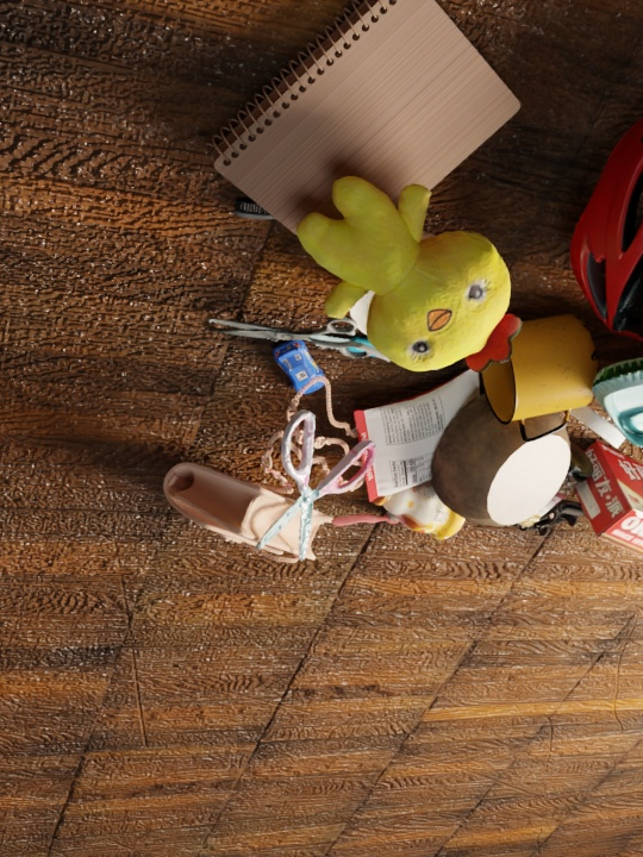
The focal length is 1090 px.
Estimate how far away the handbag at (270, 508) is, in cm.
113.4
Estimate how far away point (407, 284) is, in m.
0.870
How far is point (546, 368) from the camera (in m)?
1.060
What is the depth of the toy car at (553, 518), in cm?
134.5
